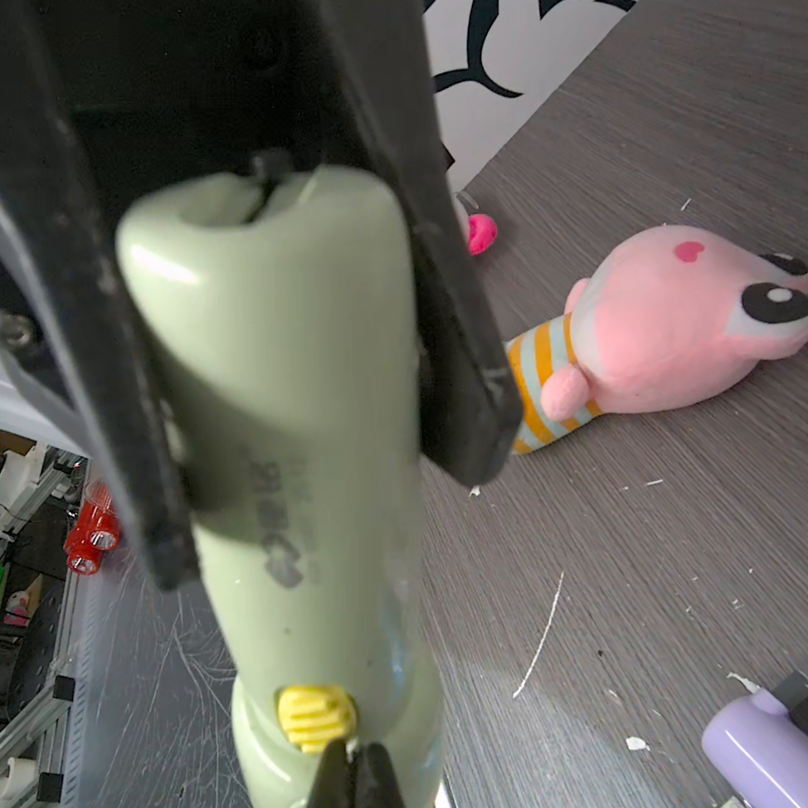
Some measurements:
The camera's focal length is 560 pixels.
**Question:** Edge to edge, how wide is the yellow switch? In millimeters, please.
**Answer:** 13mm

